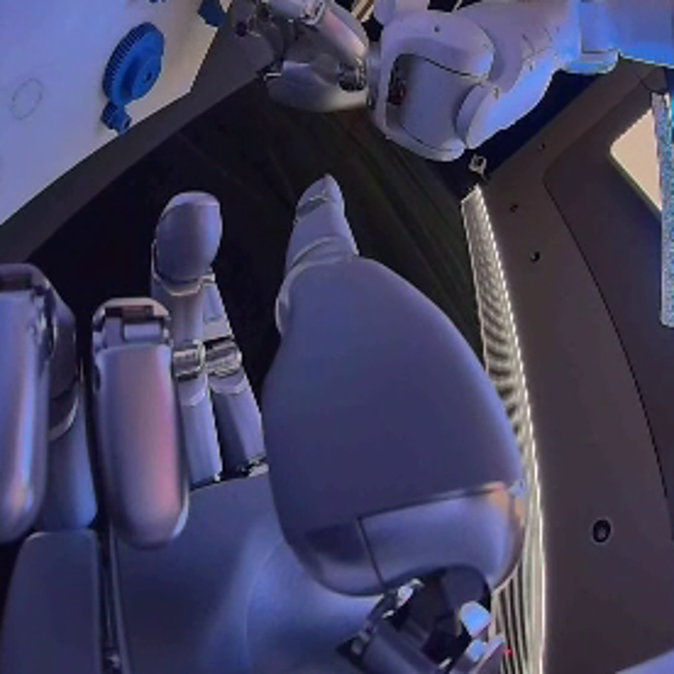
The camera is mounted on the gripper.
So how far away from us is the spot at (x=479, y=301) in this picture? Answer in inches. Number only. 87.6
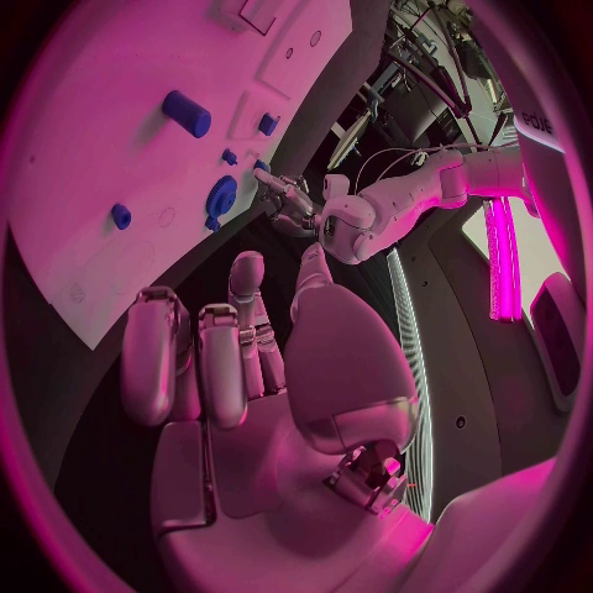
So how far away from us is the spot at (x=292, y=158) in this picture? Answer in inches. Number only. 17.5
